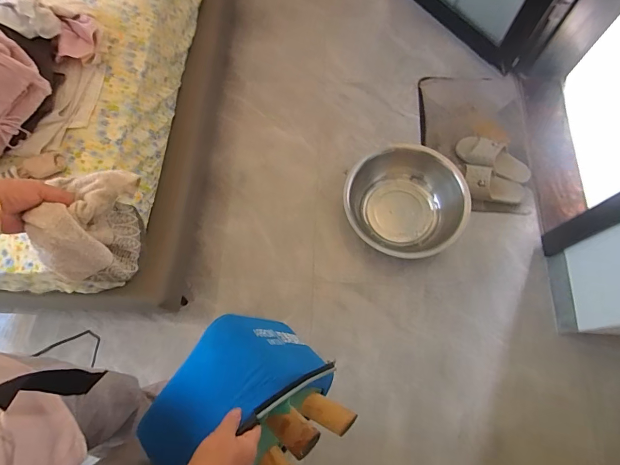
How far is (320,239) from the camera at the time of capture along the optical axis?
1.214 meters

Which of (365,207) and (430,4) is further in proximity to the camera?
(430,4)

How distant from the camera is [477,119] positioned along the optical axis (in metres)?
1.313

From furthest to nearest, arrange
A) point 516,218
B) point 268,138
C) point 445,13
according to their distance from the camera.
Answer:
1. point 445,13
2. point 268,138
3. point 516,218

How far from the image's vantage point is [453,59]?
1.435 meters

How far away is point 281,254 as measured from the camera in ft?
3.937

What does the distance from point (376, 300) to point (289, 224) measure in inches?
14.89

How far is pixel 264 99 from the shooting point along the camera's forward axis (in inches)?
54.44

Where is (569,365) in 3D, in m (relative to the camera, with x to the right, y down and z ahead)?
(0.739, 0.378, 1.037)

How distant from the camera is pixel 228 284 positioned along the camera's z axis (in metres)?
1.160

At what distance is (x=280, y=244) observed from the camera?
47.64 inches

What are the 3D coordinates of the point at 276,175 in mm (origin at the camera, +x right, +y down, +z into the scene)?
(-119, -200, 1287)

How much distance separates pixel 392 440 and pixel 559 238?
0.771 meters

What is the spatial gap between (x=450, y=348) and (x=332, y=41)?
1.228 m

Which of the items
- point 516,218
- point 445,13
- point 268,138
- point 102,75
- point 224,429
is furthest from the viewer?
point 445,13

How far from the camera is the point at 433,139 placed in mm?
1306

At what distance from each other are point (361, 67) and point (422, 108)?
0.970ft

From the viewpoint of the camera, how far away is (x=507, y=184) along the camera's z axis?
1206mm

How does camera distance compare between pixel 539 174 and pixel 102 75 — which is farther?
pixel 539 174

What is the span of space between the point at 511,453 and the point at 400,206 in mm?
776

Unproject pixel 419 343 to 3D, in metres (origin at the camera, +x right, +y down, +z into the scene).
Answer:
(0.329, 0.333, 1.094)

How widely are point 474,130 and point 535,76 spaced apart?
1.065 feet

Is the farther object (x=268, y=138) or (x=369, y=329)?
(x=268, y=138)
